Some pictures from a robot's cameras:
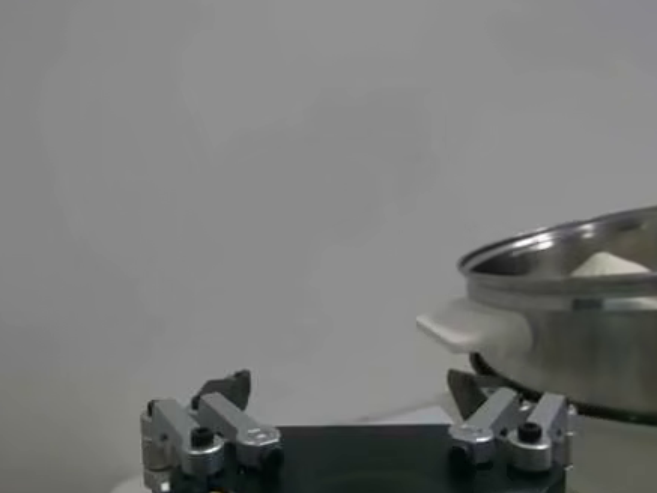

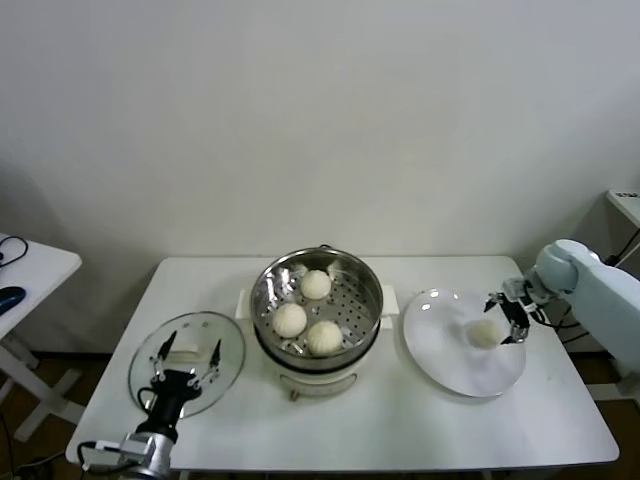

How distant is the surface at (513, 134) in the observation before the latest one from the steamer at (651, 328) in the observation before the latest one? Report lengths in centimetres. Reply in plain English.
The distance is about 47.3 cm.
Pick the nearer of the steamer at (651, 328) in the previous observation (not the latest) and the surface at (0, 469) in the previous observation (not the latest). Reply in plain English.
The steamer at (651, 328) in the previous observation (not the latest) is nearer the lens.
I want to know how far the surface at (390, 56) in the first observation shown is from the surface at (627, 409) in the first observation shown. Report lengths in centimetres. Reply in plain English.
About 50.9 cm apart.
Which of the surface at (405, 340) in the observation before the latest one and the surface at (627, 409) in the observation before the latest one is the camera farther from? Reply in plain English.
That would be the surface at (405, 340) in the observation before the latest one.
